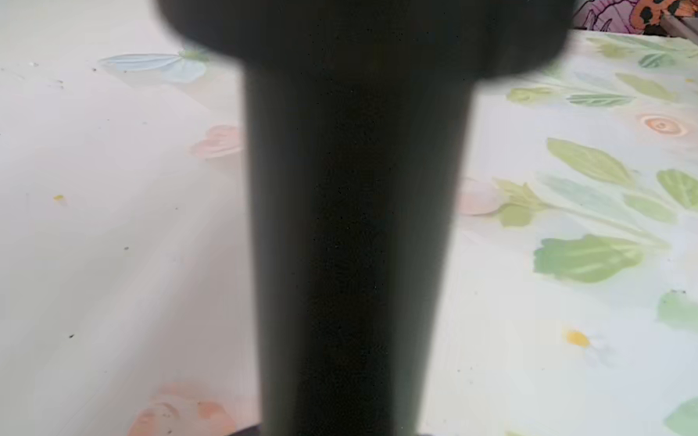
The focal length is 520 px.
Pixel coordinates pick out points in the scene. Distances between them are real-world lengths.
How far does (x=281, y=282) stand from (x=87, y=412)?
0.423 ft

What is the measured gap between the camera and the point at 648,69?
0.410m

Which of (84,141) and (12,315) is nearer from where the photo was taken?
(12,315)

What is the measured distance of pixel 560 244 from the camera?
0.756 ft

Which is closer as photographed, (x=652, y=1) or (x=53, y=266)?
(x=53, y=266)

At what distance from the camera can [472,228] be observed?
0.238 metres

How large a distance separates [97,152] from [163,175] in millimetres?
46

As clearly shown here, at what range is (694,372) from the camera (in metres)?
0.178

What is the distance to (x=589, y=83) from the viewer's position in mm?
382

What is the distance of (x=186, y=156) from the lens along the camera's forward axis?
0.282 m

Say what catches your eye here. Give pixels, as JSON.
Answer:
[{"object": "pole", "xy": [353, 246]}]

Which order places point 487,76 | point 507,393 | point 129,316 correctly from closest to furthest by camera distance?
point 487,76, point 507,393, point 129,316

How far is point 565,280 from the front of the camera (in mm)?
212

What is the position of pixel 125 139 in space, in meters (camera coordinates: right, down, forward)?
(-0.127, -0.043, 0.294)

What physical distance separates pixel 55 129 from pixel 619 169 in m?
0.317

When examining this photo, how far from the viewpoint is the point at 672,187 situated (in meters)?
0.269

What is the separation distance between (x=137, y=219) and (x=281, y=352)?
0.190m

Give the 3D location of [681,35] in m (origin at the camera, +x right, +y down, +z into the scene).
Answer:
(0.326, -0.170, 0.507)
